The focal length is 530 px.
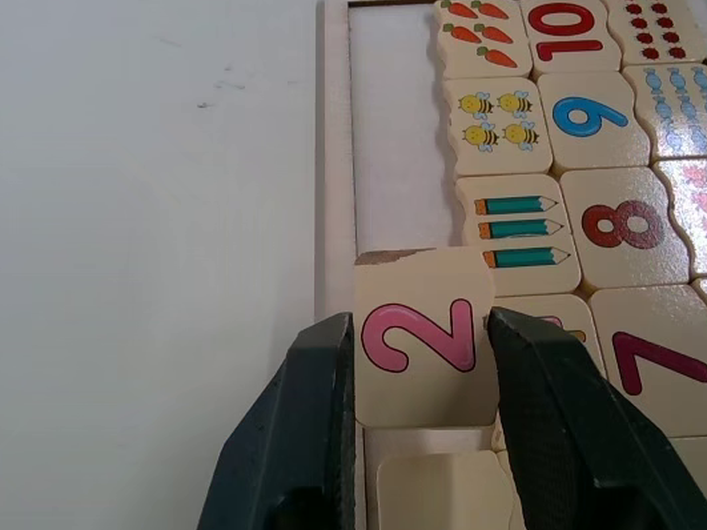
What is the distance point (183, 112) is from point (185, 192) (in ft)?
0.103

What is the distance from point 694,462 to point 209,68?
0.590 feet

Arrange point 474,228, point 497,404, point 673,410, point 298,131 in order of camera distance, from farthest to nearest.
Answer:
point 298,131, point 474,228, point 673,410, point 497,404

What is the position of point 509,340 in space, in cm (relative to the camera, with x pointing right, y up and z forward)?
(2.6, -1.3, 8.8)

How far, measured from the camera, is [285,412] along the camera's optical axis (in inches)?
2.76

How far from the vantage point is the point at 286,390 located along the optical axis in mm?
74

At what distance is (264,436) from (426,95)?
0.128 meters

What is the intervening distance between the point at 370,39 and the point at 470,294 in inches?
4.57

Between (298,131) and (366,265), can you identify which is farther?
(298,131)

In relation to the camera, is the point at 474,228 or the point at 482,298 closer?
the point at 482,298

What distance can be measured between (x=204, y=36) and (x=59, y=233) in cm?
8.5

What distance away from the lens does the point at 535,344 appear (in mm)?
80

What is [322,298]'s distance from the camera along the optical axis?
0.139 m

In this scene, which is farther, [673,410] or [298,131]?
[298,131]

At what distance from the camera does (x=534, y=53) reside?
16.5 centimetres

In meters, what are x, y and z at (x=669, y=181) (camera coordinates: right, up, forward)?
(0.088, 0.023, 0.142)

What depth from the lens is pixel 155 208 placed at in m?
0.157

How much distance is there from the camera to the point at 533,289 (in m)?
0.131

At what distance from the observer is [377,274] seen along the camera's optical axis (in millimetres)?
102

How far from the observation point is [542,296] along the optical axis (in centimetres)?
13.1

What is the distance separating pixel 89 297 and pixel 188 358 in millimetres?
35

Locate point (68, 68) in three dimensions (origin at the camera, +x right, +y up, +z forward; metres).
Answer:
(-0.099, 0.068, 0.185)

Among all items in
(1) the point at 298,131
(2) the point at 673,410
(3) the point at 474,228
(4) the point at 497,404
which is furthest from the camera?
(1) the point at 298,131
